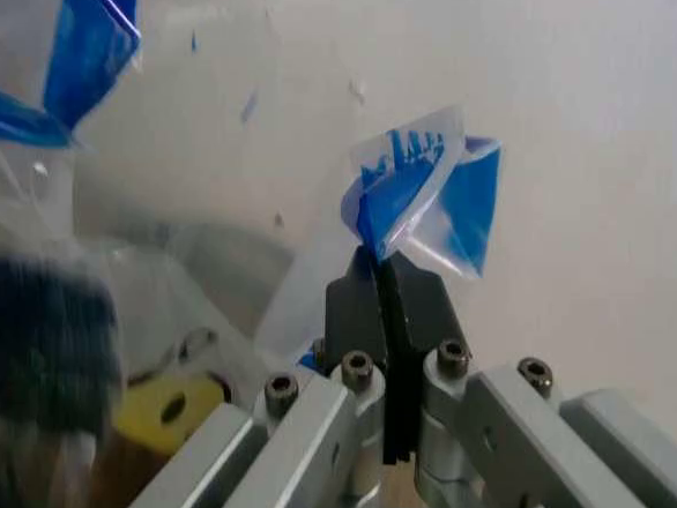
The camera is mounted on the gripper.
| closer one (the spot at x=574, y=340, the spot at x=498, y=61) | the spot at x=498, y=61 |
| distance from camera to the spot at x=632, y=236 | 16 inches |
| camera-to-spot at x=655, y=189 distance | 15 inches |
| nearest to cam (the spot at x=537, y=323|the spot at x=567, y=151) | the spot at x=567, y=151 |
| the spot at x=592, y=81 z-depth | 15 inches |
